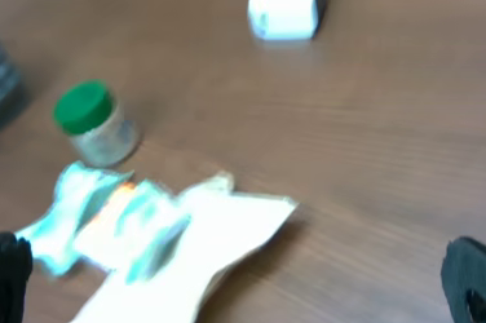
Taking max over x of the image's centre point and the green-lidded jar, which would be picked, the centre or the object?
[A] the object [B] the centre

B

If this photo were rotated 90 degrees counterclockwise, would the green-lidded jar end up nearer the bottom or top?
[A] bottom [B] top

A

